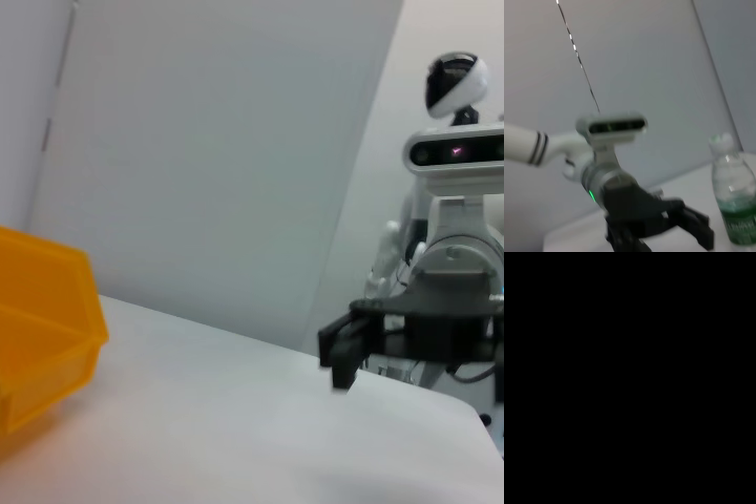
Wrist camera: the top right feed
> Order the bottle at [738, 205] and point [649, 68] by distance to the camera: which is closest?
the bottle at [738, 205]
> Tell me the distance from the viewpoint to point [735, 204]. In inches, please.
16.3 inches
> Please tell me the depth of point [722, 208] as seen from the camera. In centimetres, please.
42.8 centimetres
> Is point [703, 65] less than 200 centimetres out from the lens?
yes
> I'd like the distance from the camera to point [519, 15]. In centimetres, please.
81.3 centimetres
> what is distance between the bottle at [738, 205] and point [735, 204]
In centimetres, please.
0.5 centimetres
